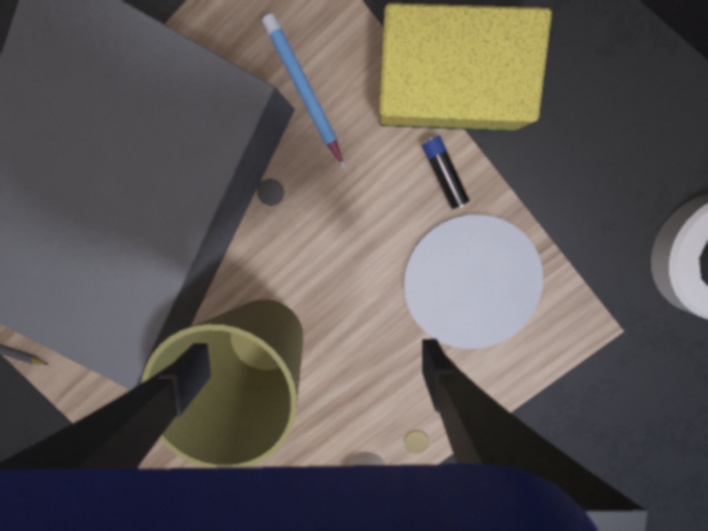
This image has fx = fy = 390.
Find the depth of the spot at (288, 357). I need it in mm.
217 millimetres
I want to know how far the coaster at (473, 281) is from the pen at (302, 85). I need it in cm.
18.3 centimetres
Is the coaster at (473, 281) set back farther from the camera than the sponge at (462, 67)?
yes
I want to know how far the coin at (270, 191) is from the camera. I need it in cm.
28.3 centimetres
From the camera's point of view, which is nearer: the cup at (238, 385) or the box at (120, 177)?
the box
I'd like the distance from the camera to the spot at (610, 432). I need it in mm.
308 millimetres
